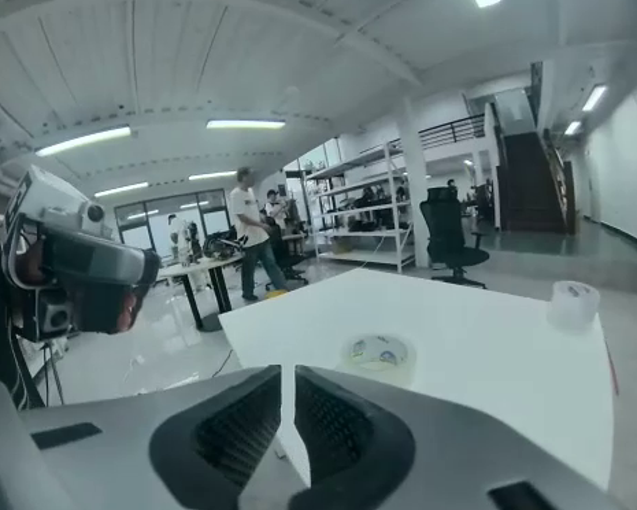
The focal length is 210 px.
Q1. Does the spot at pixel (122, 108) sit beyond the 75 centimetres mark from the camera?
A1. Yes.

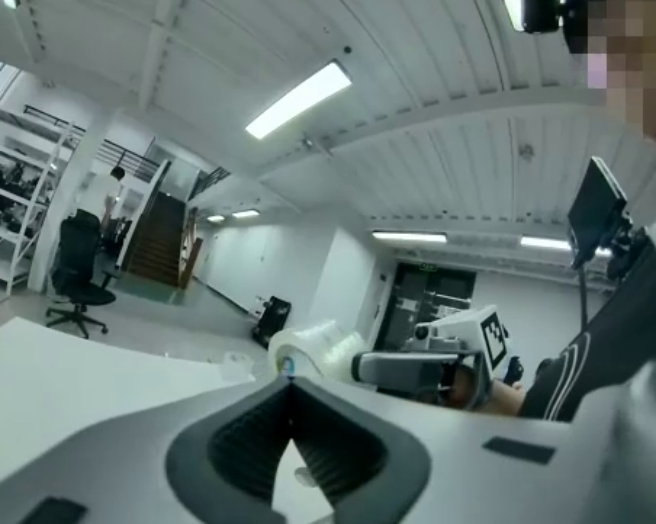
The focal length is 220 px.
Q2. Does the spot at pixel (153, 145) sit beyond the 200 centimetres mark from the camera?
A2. Yes.

